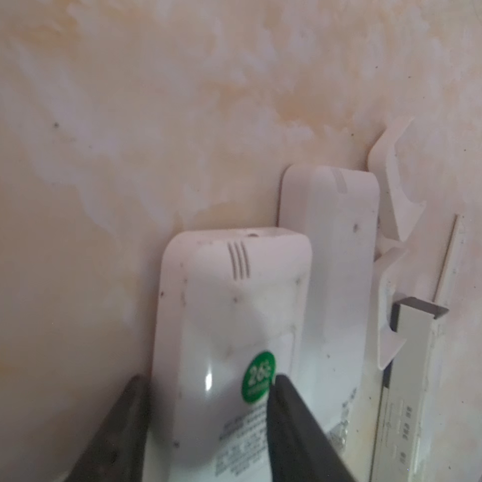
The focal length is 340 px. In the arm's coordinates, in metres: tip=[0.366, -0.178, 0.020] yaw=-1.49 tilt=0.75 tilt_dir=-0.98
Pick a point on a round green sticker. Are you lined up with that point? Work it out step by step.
Round green sticker: at (261, 370)
Where the gripper would land if lowered vertically: (204, 397)
Offset right in the image ≈ 0.018 m
Offset up in the image ≈ 0.003 m
Image right, in the arm's axes = (cos(yaw), sin(yaw)) = (cos(-1.49), sin(-1.49)) = (0.081, -0.997)
Image up, in the arm's axes = (-sin(yaw), cos(yaw)) = (0.997, 0.081)
Move = offset right × image right + offset up × image up = 0.018 × (0.081, -0.997) + 0.003 × (0.997, 0.081) = (0.004, -0.018) m
Target = tip + move = (0.366, -0.178) + (0.004, -0.018) = (0.370, -0.196) m
Distance to move = √(0.004² + (-0.018)²) = 0.018 m
Lined up (within 0.02 m)? 0.018 < 0.02, so yes
